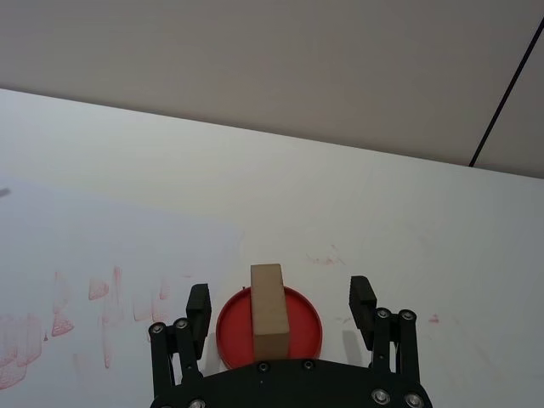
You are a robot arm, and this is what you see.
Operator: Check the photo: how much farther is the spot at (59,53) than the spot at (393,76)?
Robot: 70 millimeters
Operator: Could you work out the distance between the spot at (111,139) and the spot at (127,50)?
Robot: 110 millimeters
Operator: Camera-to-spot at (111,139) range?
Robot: 370 millimeters
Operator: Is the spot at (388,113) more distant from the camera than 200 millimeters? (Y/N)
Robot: Y
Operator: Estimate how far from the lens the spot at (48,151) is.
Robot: 346 millimeters
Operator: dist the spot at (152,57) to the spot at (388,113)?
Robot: 277 millimeters
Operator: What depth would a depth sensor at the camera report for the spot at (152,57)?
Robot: 385 millimeters
